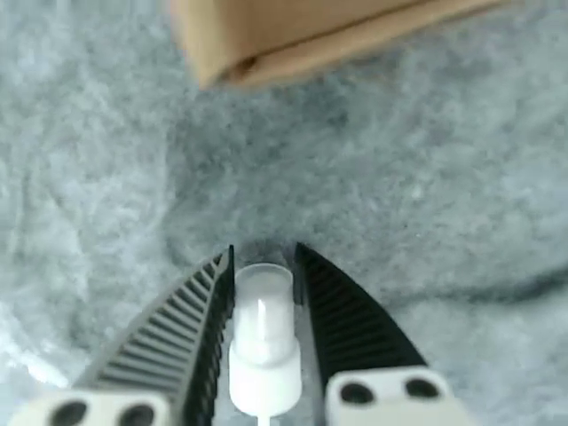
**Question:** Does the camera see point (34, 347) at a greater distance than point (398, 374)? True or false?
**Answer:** True

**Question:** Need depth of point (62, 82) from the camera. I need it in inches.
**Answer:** 4.6 inches

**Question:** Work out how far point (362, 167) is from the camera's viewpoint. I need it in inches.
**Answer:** 4.9 inches

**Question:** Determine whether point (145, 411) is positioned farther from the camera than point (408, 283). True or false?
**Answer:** False

